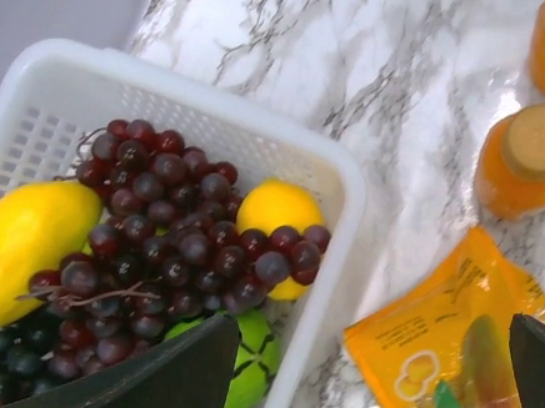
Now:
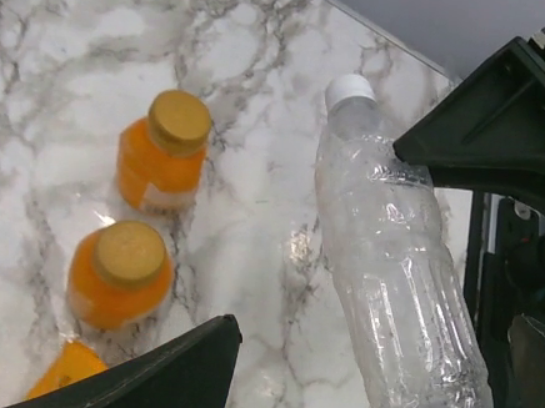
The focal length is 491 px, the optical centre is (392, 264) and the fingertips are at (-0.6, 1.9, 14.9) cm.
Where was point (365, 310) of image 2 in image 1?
out of view
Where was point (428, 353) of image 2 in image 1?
out of view
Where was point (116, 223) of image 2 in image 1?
[528, 108]
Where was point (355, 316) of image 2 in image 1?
out of view
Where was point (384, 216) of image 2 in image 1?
out of view
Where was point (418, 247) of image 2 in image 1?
out of view
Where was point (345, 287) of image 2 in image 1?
out of view
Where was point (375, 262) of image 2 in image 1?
out of view
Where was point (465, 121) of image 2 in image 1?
out of view
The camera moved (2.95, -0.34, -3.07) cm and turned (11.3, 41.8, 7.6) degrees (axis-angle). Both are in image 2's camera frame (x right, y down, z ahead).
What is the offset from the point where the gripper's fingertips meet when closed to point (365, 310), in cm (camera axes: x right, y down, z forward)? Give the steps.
Same point in image 1: out of view, so can't triangulate
Depth by eye ≈ 23.3 cm
Right of the camera = (x − centre x) × depth ÷ focal length = (365 − 392) × 23.3 ÷ 491 = -1.3 cm
Down from the camera = (y − centre y) × depth ÷ focal length = (310 − 264) × 23.3 ÷ 491 = 2.2 cm
Offset = (right, down, depth) − fingertips = (-1.3, 2.2, 23.3) − (-0.6, 1.9, 14.9) = (-0.7, 0.3, 8.4) cm
Would closing now pinch that exact spot? no
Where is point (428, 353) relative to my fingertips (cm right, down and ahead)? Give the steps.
Same point in image 1: out of view, so can't triangulate
Depth by eye ≈ 22.5 cm
Right of the camera = (x − centre x) × depth ÷ focal length = (428 − 392) × 22.5 ÷ 491 = 1.6 cm
Down from the camera = (y − centre y) × depth ÷ focal length = (353 − 264) × 22.5 ÷ 491 = 4.1 cm
Offset = (right, down, depth) − fingertips = (1.6, 4.1, 22.5) − (-0.6, 1.9, 14.9) = (2.2, 2.2, 7.6) cm
Would closing now pinch that exact spot? no
